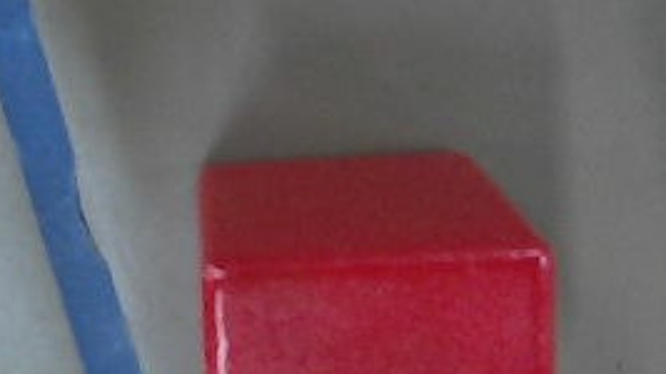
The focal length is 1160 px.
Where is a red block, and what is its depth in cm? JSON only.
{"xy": [377, 360], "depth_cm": 16.1}
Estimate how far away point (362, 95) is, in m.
0.20
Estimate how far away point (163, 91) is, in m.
0.20
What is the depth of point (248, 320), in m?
0.16
